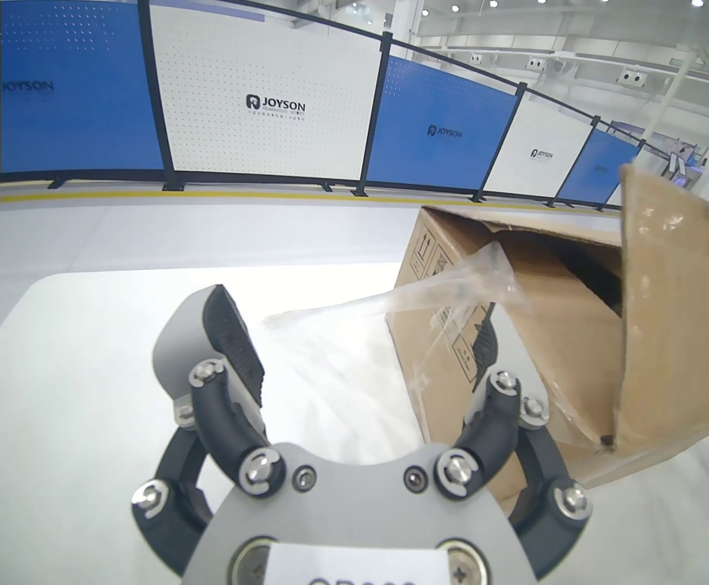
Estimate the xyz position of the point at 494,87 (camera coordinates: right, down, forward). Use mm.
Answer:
(1191, -1842, 2257)

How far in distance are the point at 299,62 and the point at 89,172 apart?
1604 mm

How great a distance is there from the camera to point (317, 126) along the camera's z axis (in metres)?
2.013

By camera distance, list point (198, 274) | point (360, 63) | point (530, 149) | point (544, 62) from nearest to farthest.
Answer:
point (198, 274)
point (360, 63)
point (530, 149)
point (544, 62)

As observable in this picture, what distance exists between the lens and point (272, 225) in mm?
1776

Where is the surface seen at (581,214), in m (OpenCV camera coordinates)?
(2.944, -1.065, 3.405)

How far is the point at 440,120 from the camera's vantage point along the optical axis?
2308 millimetres

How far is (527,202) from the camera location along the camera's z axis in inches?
127.84

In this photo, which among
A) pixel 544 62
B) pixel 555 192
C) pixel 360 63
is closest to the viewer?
pixel 360 63

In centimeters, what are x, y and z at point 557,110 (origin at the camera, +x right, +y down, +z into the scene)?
(201.3, -188.4, 254.9)

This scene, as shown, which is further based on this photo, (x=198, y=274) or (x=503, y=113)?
(x=503, y=113)

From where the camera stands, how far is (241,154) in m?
1.948

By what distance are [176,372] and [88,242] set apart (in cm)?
186.5

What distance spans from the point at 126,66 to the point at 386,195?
81.15 inches

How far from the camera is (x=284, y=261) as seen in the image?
4.915 ft

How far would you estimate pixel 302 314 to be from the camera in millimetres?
343

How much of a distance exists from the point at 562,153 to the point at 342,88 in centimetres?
267.7

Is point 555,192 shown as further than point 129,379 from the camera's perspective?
Yes

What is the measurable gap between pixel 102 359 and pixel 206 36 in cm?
209.0

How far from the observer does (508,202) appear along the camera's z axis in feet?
10.196

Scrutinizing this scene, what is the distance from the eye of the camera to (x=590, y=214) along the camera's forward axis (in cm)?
349.8

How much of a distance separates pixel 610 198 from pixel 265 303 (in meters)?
5.257

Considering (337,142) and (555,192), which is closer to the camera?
(337,142)
